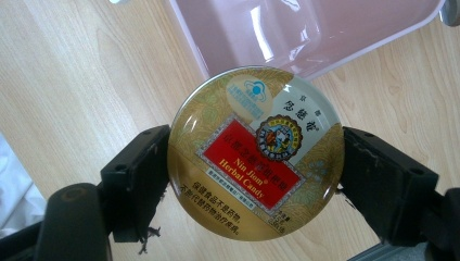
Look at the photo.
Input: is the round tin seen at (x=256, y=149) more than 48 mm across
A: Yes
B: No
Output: A
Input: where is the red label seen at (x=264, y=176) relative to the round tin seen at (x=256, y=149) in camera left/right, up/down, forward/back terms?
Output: right: 3 mm, then down: 10 mm, then forward: 2 mm
